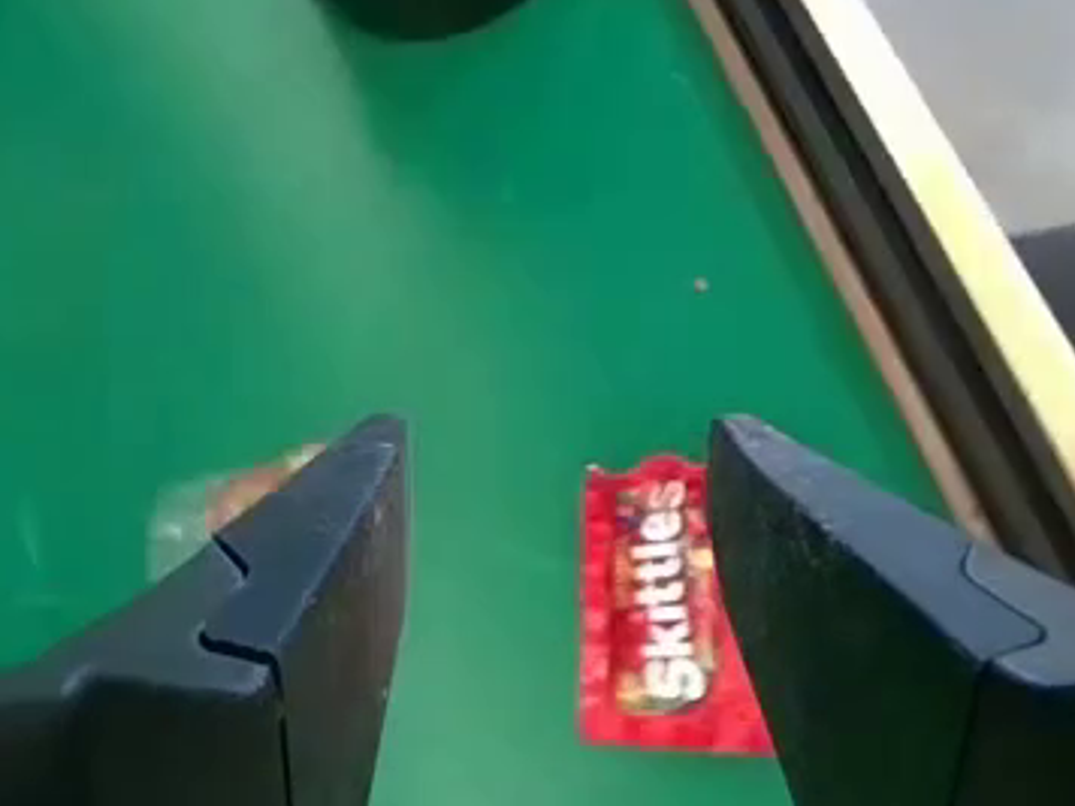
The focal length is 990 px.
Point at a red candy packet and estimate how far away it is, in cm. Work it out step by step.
Location: (665, 698)
Edges: (673, 457), (673, 747)
Apparent span = 747 - 457 = 290 px
Real span ≈ 7.7 cm
Depth = focal length × real span / apparent span = 990 × 7.7 / 290 = 26.3 cm
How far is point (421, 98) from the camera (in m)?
0.35
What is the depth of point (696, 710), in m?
0.26
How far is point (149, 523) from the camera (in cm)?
32.0
